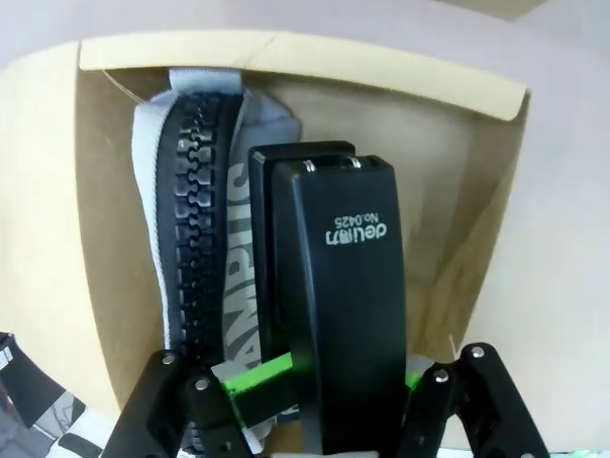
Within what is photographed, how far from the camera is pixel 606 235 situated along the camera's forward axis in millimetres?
188

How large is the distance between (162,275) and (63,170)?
83 millimetres

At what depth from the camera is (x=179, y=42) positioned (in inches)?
4.79

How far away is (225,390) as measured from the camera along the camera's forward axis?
0.102 metres

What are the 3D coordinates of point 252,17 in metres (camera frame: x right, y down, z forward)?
(-0.031, -0.127, 0.193)

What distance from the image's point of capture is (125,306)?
200mm

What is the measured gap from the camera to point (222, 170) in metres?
0.136

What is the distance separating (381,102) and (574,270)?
173mm

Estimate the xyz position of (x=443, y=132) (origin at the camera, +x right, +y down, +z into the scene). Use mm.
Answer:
(78, -54, 191)

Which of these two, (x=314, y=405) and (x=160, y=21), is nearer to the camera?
(x=314, y=405)

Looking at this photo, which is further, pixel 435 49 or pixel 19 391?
pixel 19 391

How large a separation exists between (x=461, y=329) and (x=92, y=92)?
20.1cm

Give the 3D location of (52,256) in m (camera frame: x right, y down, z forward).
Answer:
(-0.148, 0.015, 0.177)

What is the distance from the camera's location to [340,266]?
3.40 inches

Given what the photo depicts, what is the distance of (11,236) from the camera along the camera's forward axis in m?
0.199

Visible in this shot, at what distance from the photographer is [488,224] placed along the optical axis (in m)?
0.137

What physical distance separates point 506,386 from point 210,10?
0.798ft

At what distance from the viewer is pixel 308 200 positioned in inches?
3.28

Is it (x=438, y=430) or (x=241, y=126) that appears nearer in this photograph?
(x=438, y=430)

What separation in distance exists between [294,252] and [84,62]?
137 millimetres

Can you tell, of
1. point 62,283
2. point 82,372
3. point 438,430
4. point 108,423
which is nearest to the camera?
point 438,430

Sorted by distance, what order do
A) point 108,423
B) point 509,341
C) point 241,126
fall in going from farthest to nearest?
point 108,423
point 509,341
point 241,126

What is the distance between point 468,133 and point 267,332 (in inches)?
6.01
